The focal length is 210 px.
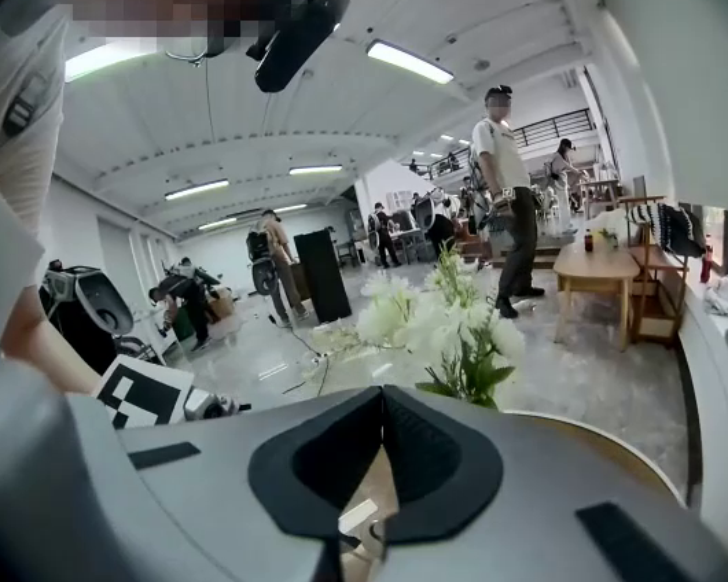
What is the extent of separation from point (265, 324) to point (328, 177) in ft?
12.065

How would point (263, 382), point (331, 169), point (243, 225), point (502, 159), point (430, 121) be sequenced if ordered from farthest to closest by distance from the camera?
point (243, 225), point (331, 169), point (430, 121), point (263, 382), point (502, 159)

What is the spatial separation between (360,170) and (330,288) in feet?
11.971

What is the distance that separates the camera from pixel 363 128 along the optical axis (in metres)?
3.284

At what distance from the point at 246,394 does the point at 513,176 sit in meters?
2.653

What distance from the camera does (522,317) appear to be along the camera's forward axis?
1.366 metres

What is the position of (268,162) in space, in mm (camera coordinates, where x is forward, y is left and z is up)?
(3633, 1980, 2562)

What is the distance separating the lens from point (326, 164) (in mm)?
4318

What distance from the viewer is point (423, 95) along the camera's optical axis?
2.429 meters

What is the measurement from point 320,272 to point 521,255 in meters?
2.020

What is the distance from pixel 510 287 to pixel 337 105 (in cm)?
333.0

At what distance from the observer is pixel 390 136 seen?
3.820m

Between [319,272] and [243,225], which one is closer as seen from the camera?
[319,272]

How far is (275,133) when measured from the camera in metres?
2.786

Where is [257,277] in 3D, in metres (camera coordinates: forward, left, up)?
(2.542, 1.369, 0.160)

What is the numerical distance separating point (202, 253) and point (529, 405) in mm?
6396

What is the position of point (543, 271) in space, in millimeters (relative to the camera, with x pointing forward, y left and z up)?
(2044, -2229, 235)

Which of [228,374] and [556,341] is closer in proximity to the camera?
[556,341]

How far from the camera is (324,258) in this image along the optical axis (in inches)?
91.94

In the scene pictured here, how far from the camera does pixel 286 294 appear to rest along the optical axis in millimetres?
2907

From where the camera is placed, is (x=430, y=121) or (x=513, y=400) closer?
(x=513, y=400)

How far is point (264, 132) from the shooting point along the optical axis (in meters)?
2.635

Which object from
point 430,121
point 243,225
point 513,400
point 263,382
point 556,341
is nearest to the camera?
point 513,400
